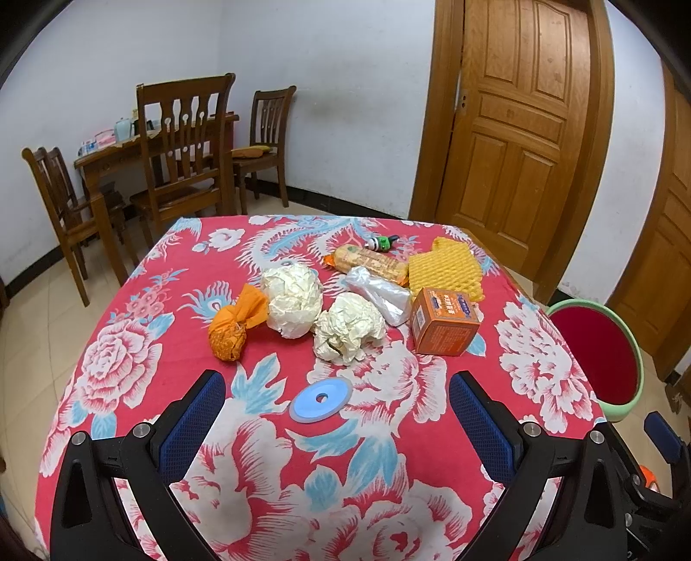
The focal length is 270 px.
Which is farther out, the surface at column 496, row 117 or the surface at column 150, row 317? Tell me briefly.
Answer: The surface at column 496, row 117 is further.
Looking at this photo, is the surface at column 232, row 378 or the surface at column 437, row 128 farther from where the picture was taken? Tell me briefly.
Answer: The more distant is the surface at column 437, row 128.
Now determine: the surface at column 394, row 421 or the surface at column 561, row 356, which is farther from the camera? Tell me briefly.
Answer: The surface at column 561, row 356 is farther.
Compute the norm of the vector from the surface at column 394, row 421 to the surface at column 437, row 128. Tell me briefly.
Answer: 1.447 m
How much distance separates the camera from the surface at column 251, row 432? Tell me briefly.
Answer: The surface at column 251, row 432 sits about 0.166 m away.
